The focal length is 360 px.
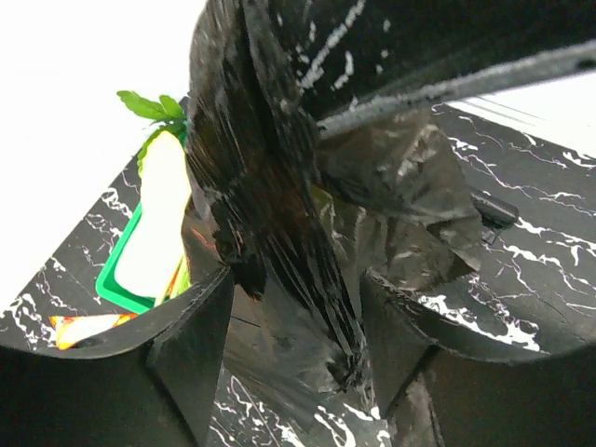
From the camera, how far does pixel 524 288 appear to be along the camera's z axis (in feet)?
1.315

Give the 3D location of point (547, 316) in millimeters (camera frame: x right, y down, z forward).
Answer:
(266, 96, 386)

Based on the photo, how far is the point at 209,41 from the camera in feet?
0.217

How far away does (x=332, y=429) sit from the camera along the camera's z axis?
0.394m

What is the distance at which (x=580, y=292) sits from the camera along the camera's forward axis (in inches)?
15.22

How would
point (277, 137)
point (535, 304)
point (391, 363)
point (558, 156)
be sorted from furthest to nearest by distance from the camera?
1. point (558, 156)
2. point (535, 304)
3. point (391, 363)
4. point (277, 137)

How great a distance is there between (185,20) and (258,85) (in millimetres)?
616

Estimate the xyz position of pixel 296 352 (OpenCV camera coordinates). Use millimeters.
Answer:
(-1, 58, 169)

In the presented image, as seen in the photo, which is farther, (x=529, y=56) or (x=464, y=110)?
(x=464, y=110)

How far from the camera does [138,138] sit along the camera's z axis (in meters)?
0.610

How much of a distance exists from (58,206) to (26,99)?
165 millimetres

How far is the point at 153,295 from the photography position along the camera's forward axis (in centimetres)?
45.5

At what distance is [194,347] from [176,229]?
0.380 meters

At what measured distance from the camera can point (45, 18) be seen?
0.429 metres

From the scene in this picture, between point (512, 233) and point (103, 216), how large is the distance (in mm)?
589

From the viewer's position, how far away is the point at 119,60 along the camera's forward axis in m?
0.521

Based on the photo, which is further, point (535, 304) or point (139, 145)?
point (139, 145)

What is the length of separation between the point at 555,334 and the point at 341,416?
0.244m

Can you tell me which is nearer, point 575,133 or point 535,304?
point 535,304

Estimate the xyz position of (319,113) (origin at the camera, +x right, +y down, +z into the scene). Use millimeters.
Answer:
(4, -21, 66)

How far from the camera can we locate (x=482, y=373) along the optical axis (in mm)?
63

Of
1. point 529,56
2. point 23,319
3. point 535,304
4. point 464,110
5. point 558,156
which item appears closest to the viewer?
point 529,56

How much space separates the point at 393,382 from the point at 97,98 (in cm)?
57.5
